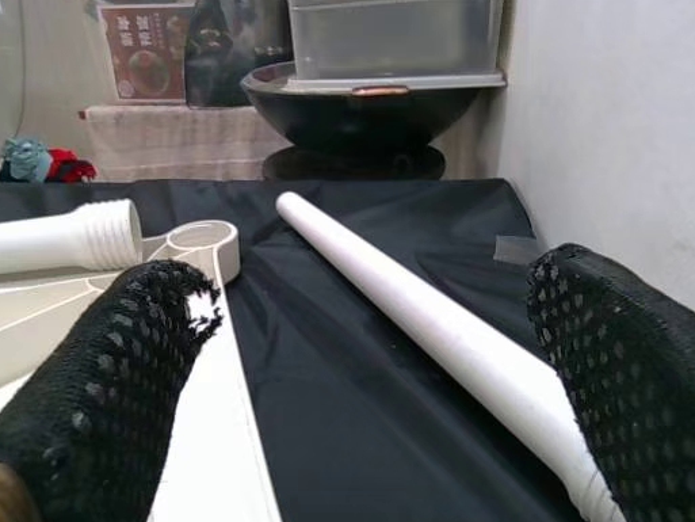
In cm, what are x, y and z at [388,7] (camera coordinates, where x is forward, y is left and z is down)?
(67.5, -4.9, -30.8)

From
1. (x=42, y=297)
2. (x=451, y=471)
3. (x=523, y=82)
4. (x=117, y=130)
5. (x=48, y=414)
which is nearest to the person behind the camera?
(x=48, y=414)

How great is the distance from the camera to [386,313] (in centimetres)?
34.5

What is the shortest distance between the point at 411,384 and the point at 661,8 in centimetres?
24.7

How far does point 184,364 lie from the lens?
0.290 feet

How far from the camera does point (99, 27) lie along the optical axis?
1104 millimetres

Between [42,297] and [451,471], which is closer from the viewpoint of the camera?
[451,471]

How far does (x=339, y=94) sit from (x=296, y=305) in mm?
398

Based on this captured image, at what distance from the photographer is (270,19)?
1094 mm

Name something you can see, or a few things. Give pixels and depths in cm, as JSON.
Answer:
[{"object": "loose leg", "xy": [428, 323], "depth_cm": 30.6}]

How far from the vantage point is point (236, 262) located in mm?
427

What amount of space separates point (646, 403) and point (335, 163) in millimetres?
762

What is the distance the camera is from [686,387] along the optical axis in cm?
6.6

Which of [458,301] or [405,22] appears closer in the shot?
[458,301]

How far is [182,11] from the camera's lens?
1.056m

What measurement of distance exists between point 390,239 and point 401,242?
1.1 centimetres

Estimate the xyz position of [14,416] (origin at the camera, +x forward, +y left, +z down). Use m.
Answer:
(0.058, 0.036, 0.017)

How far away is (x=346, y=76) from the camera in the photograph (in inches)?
28.53
